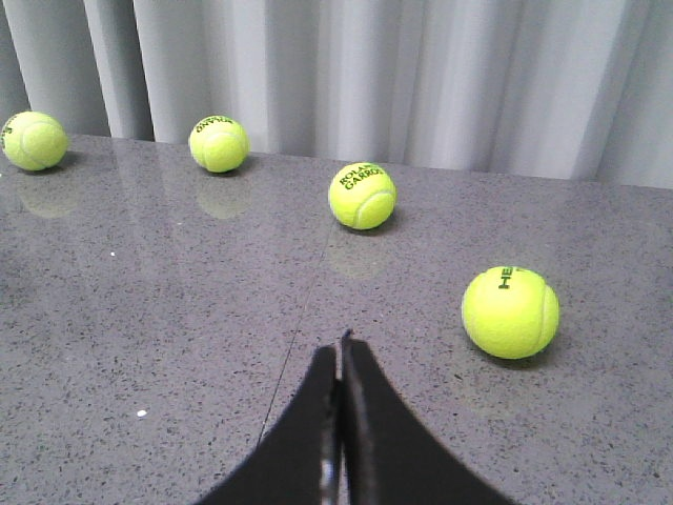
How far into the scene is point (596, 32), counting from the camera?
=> I'd say 56.8 centimeters.
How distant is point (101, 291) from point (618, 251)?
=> Estimated: 48.2 centimeters.
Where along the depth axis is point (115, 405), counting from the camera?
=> It's roughly 33.9 centimeters from the lens.
